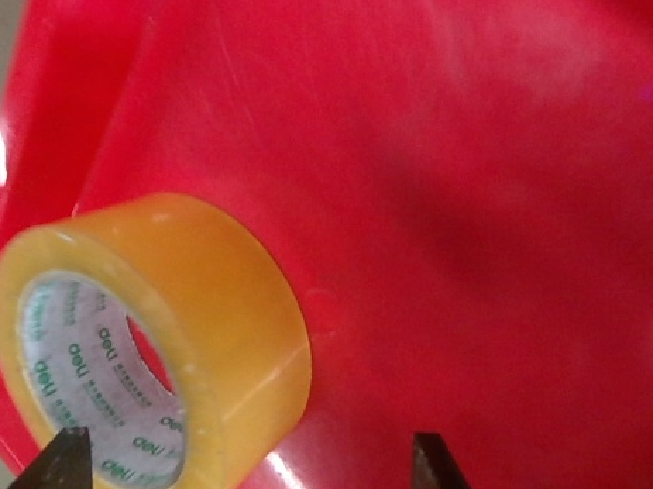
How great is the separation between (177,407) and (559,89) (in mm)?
181

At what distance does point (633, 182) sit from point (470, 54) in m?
0.05

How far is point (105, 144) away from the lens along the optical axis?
0.678ft

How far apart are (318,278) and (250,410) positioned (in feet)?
0.15

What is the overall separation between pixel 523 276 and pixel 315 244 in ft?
0.20

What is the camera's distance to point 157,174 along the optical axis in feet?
0.65

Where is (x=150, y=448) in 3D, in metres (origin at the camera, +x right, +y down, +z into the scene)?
(-0.066, 0.076, 0.199)

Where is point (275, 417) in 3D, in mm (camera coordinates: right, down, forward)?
(-17, 56, 175)

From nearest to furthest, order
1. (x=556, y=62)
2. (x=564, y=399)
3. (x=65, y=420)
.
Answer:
1. (x=556, y=62)
2. (x=564, y=399)
3. (x=65, y=420)

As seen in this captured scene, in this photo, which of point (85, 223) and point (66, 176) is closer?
point (85, 223)

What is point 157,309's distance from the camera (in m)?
0.15

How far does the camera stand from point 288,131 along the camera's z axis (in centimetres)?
16.6

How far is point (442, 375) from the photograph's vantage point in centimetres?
16.5

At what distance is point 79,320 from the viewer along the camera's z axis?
20.8 centimetres

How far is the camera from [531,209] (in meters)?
0.14

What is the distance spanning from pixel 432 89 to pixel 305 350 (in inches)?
3.65

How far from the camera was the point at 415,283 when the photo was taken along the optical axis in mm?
160

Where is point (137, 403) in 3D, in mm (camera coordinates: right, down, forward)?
(-77, 65, 218)

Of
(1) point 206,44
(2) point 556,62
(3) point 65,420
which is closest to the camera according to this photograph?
(2) point 556,62

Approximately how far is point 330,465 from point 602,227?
12.4 cm

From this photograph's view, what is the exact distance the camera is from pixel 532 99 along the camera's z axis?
0.13 m

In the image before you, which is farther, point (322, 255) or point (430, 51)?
point (322, 255)

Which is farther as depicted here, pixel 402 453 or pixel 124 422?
pixel 124 422
